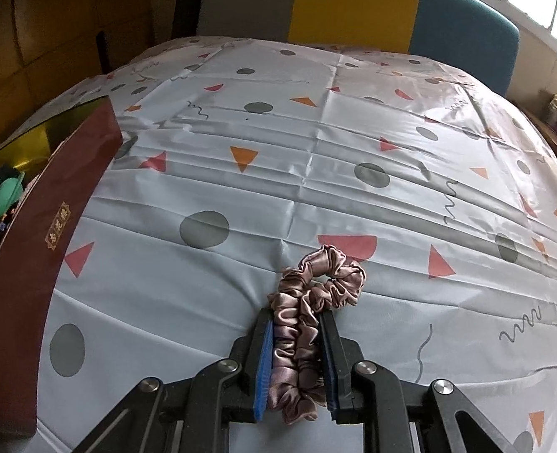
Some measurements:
the tablecloth at (x=339, y=159) distance from lens = 8.0 inches.
measured depth of the pink scrunchie at (x=318, y=289) = 4.4 inches.
the spot at (x=225, y=134) depth estimate = 8.7 inches.
